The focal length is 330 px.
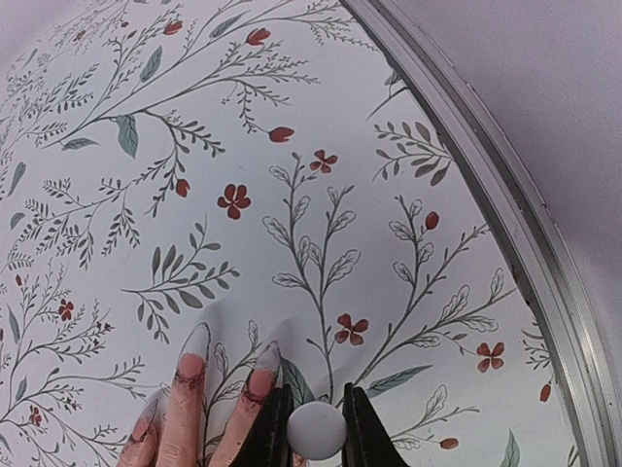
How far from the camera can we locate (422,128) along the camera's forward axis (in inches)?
5.79

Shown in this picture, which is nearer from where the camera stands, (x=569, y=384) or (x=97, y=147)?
(x=569, y=384)

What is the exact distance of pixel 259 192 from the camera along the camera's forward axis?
0.501 ft

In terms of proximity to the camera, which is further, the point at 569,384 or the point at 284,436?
the point at 569,384

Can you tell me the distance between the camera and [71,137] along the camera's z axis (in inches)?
7.35

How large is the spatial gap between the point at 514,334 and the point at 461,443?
5.3 cm

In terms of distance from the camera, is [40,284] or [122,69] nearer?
[40,284]

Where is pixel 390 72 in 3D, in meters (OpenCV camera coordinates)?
(0.041, -0.083, 0.156)

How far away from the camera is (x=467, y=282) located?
129 millimetres

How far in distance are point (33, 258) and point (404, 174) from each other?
239 mm

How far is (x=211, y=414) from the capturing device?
0.13 metres

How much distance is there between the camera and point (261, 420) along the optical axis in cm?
7.0

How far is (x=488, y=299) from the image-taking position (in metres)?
0.13

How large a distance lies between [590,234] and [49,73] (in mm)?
436

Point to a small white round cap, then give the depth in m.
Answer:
(316, 428), 0.068 m

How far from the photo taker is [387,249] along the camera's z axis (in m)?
0.14

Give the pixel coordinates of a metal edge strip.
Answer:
(505, 214)

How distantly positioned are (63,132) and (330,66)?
0.20 m

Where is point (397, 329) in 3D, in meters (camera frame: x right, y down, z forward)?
(0.035, 0.040, 0.130)
